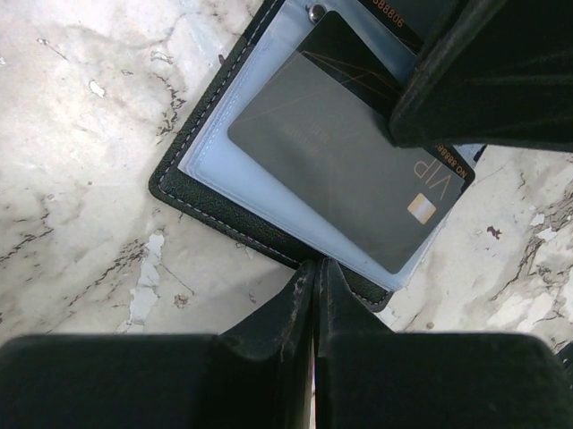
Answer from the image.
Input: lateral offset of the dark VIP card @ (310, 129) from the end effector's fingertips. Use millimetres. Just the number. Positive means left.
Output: +2
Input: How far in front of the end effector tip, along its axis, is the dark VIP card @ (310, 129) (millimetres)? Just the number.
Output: 26
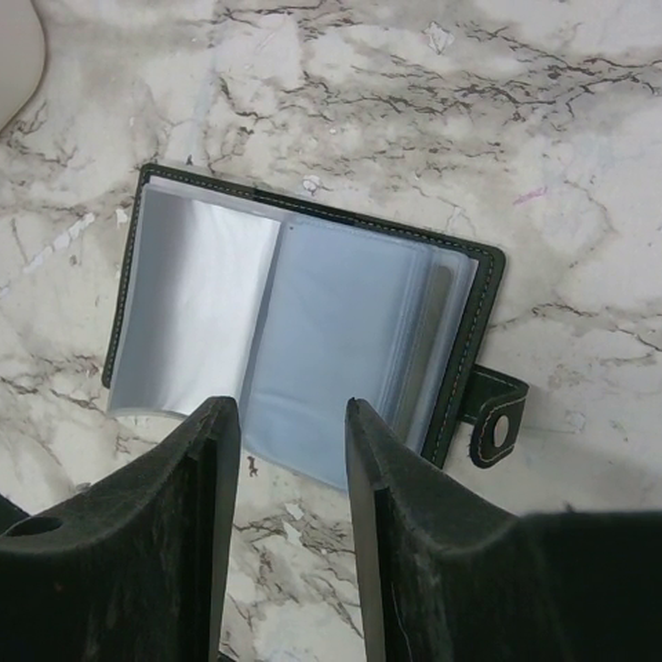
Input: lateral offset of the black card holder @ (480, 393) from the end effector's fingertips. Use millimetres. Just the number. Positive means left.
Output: -65
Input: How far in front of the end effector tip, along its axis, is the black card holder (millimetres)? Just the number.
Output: 38
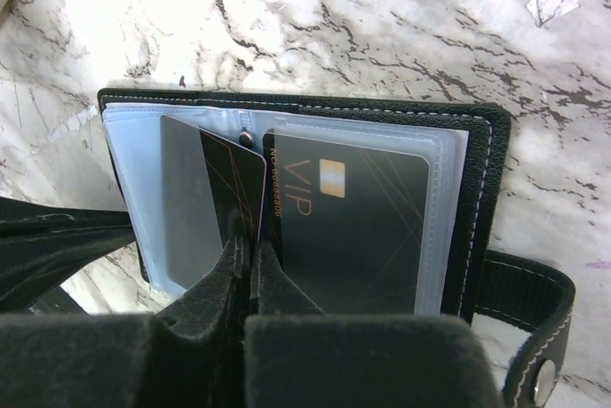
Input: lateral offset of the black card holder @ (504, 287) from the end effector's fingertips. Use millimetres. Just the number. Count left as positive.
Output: -72
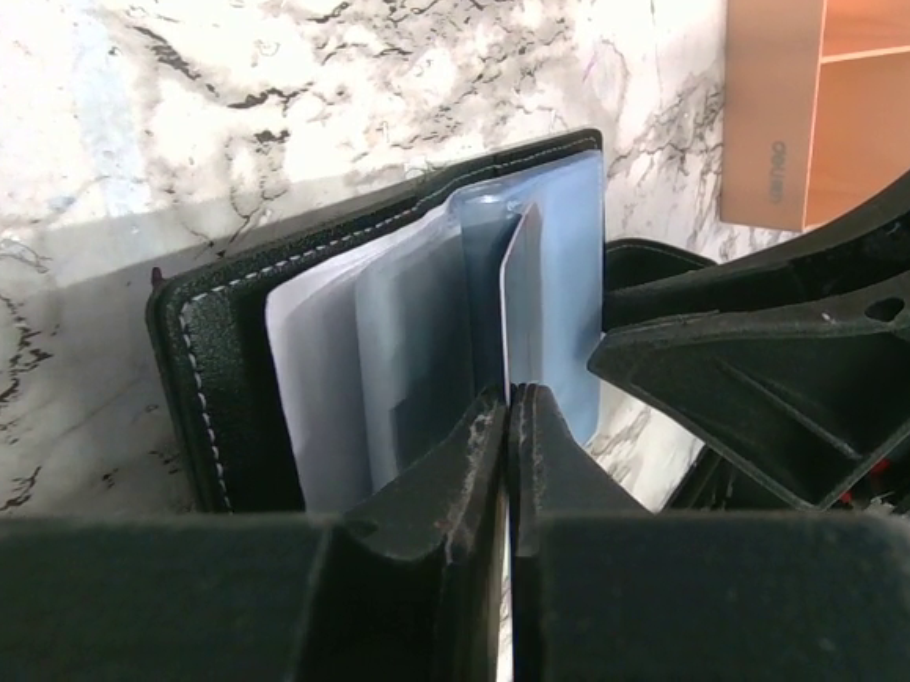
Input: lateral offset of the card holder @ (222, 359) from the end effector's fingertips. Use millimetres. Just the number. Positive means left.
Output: +48
